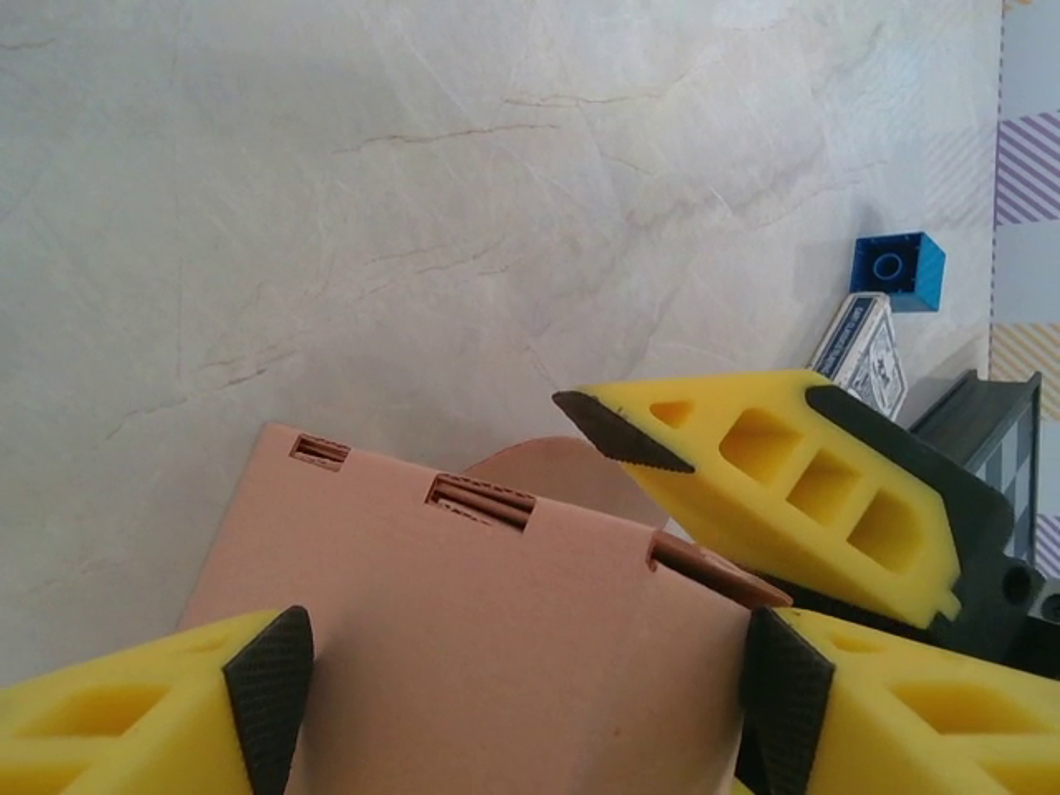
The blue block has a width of forty-four millimetres.
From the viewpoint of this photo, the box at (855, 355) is three hundred four millimetres away.
